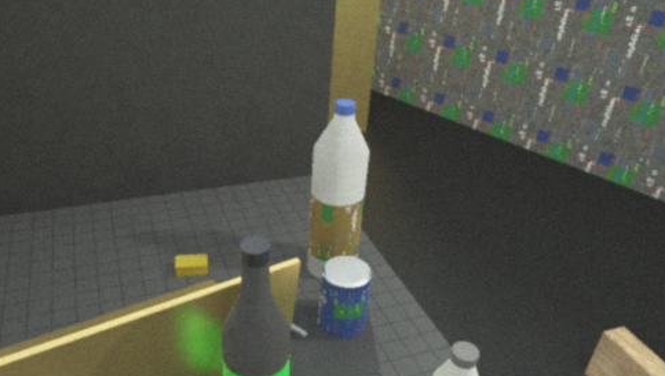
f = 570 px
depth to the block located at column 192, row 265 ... 97.5 cm.
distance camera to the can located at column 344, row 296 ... 82.4 cm.
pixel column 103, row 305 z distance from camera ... 89.9 cm.
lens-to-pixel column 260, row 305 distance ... 57.8 cm.
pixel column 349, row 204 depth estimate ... 92.2 cm.
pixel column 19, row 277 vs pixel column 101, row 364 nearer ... Pixel column 101, row 364.
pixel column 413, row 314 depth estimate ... 93.4 cm.
